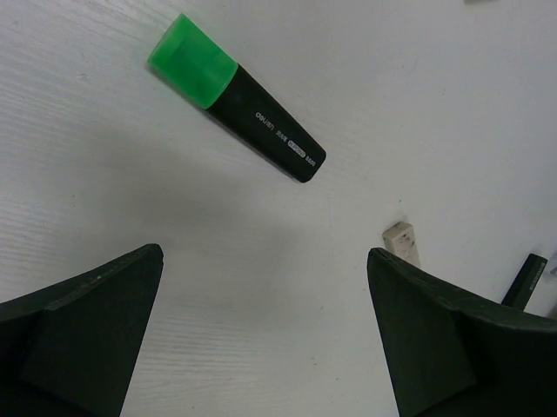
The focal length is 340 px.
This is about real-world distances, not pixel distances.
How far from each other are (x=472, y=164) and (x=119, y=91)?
262 mm

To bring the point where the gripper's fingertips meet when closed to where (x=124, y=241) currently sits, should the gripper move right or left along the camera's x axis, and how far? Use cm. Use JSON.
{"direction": "left", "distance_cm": 7.2}

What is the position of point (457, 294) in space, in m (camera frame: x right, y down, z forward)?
(0.049, 0.022, 0.092)

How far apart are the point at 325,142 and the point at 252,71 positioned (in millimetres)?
62

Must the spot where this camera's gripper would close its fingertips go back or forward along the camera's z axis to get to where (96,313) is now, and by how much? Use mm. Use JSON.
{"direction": "back", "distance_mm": 53}

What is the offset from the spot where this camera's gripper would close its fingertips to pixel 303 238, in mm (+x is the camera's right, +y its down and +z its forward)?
(24, -1, 76)

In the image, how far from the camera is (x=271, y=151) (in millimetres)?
182

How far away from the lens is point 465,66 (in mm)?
236

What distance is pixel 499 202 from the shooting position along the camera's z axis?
310 millimetres

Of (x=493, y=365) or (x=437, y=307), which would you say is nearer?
(x=493, y=365)

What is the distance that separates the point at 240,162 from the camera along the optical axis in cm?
18.9

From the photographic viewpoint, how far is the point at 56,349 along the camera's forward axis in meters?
0.079

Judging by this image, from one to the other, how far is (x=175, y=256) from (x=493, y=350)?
160mm

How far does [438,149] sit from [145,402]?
267mm

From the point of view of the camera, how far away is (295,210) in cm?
21.5

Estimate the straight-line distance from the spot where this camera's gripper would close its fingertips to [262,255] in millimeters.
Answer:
67

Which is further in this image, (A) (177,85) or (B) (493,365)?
(A) (177,85)

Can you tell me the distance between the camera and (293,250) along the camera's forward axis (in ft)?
0.739

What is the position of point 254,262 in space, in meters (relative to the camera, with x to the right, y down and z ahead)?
(-0.013, 0.031, 0.215)

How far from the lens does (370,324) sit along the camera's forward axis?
0.287m

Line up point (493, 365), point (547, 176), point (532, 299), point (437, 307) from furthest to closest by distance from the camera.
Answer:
point (532, 299) > point (547, 176) > point (437, 307) > point (493, 365)

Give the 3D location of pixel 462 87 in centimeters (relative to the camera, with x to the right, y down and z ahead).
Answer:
(13.5, -9.1, 24.2)

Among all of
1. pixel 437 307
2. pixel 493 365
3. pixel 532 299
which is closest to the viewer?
pixel 493 365

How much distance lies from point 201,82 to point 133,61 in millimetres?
32

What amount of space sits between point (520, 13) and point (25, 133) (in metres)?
0.319

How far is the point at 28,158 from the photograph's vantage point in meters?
0.146

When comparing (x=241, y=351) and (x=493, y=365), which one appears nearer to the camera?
(x=493, y=365)
